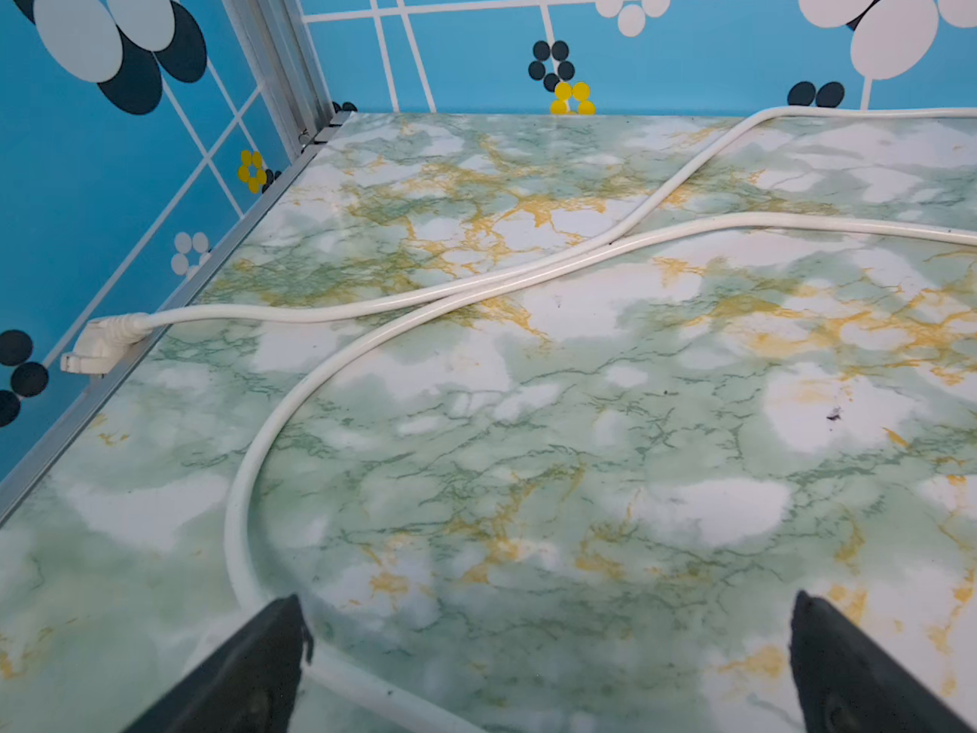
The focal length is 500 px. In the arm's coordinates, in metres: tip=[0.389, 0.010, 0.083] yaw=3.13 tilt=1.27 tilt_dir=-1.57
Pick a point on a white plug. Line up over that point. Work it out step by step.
White plug: at (102, 341)
Going straight down, the gripper lands at: (548, 721)
Gap right in the picture ≈ -0.243 m
Gap up in the picture ≈ 0.164 m
Picture right, in the arm's axes = (cos(yaw), sin(yaw)) = (cos(3.13), sin(3.13)) = (-1.000, 0.012)
Picture up, in the arm's axes = (-sin(yaw), cos(yaw)) = (-0.012, -1.000)
Move = gap right × picture right + gap up × picture up = -0.243 × (-1.000, 0.012) + 0.164 × (-0.012, -1.000) = (0.241, -0.167) m
Target = tip + move = (0.389, 0.010) + (0.241, -0.167) = (0.630, -0.157) m
Length of the move = √(0.241² + (-0.167)²) = 0.293 m
Lined up to begin with (within 0.02 m)? 0.293 ≥ 0.02, so no
